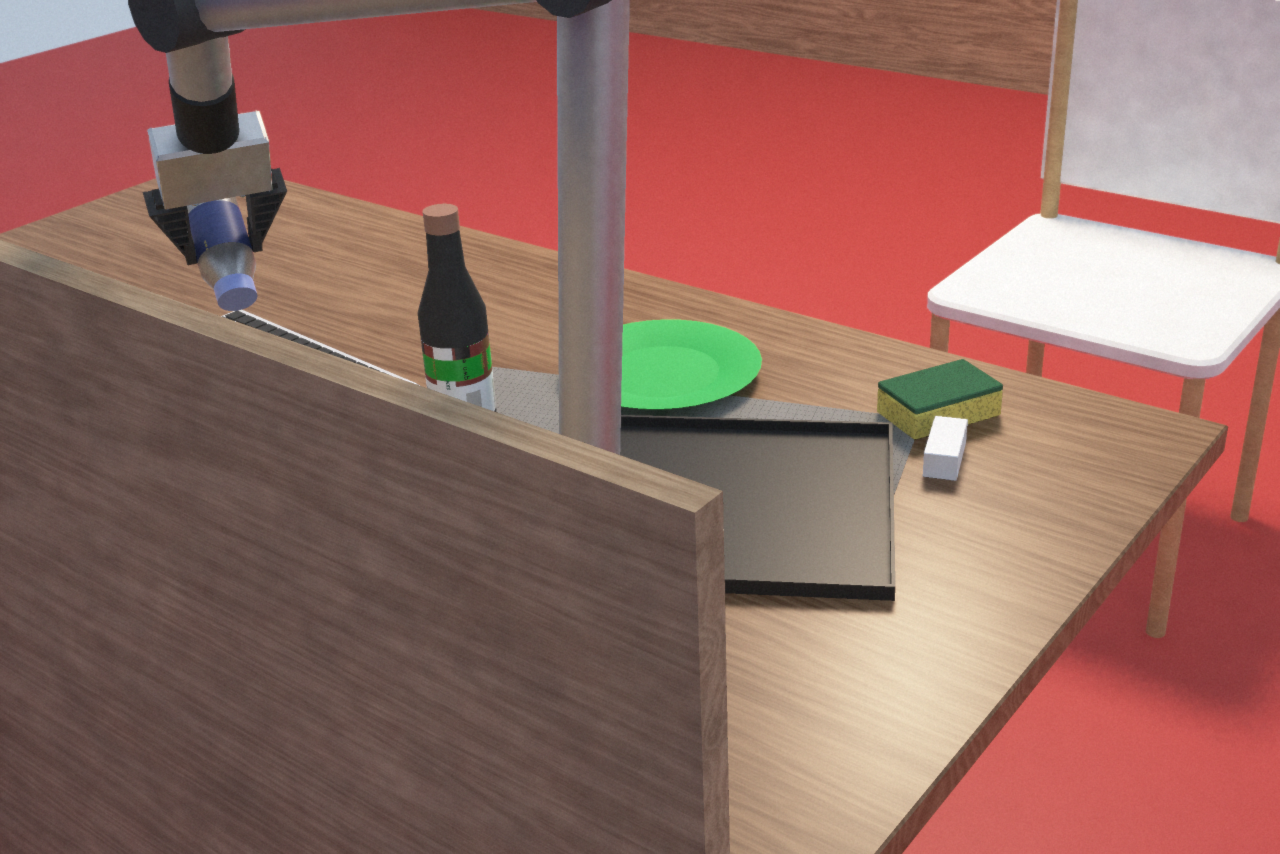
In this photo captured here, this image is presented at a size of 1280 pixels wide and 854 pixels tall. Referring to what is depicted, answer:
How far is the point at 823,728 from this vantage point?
3.310ft

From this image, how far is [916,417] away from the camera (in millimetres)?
1331

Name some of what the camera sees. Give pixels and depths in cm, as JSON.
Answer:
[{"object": "box", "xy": [945, 448], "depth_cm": 128.1}]

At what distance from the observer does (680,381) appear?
1456 millimetres

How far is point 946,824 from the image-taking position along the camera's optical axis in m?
1.892

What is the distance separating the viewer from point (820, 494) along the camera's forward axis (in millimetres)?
1264

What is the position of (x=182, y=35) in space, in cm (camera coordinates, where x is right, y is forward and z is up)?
(-27.8, 90.1, 23.8)

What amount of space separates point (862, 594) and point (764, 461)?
21.6 cm

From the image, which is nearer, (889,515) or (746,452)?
(889,515)

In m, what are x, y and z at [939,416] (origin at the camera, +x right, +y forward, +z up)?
(0.269, 1.331, 0.009)

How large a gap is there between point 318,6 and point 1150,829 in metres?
1.506

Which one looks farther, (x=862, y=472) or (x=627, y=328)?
(x=627, y=328)

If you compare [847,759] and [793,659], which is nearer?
[847,759]

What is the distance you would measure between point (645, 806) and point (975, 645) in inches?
17.63

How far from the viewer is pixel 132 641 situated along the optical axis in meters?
0.981

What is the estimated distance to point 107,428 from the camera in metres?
0.878

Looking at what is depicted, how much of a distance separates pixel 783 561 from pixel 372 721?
1.447 ft

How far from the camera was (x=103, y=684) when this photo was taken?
104.0 cm
